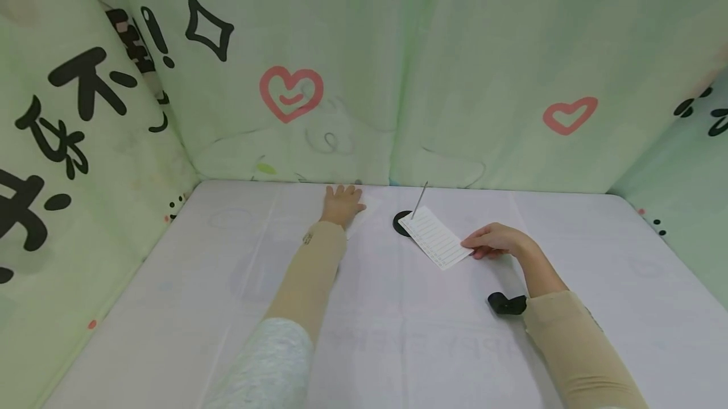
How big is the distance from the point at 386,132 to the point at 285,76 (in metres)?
0.219

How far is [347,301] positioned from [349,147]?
1.134 ft

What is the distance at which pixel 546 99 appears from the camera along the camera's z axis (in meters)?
0.498

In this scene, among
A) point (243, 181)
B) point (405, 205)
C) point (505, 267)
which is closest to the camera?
point (505, 267)

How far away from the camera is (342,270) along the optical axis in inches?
19.58

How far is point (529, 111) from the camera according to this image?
0.511 meters

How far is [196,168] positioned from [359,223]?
0.400 m

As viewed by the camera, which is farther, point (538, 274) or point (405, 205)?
point (405, 205)

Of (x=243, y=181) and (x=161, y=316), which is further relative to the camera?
(x=243, y=181)

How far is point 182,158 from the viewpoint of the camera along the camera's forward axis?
58.6cm

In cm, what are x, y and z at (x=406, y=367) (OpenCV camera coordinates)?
(7.5, 25.8, 39.4)

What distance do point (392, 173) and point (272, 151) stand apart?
0.270 m

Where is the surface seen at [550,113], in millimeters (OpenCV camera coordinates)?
(360, -184, 510)

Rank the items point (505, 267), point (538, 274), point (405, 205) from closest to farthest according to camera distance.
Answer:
point (538, 274) < point (505, 267) < point (405, 205)

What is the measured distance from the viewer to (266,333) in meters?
0.264

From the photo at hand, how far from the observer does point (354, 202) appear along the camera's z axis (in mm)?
581

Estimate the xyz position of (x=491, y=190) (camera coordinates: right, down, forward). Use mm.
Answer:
(319, -35, 647)

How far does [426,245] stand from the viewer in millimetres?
534

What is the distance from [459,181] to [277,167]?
1.375 feet

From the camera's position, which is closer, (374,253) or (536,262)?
(536,262)

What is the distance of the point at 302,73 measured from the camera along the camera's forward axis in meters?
0.496

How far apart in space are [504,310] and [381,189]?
1.169 feet

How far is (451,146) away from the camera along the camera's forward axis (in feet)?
1.863
